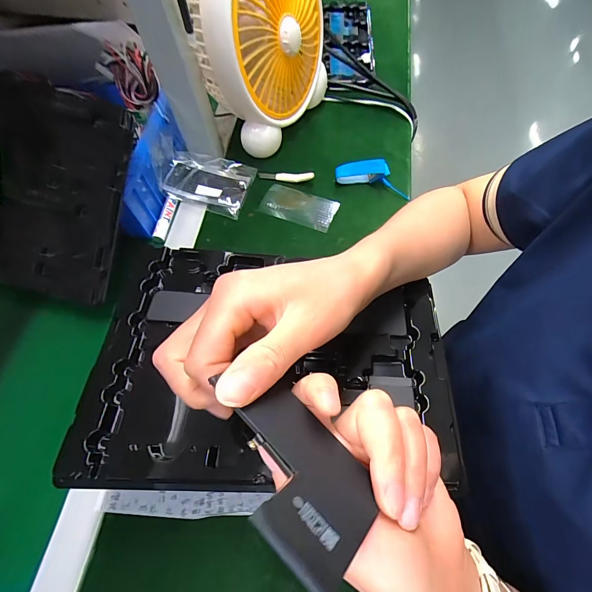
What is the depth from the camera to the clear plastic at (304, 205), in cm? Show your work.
Edges: (264, 195), (334, 219)
Actual size parallel to the image plane ≈ 11.0 cm
Apparent size = √((334 - 264)² + (219 - 195)²) = 74 px
Focal length ≈ 320 px
Depth = focal length × actual size / apparent size = 320 × 11.0 / 74 = 47.6 cm
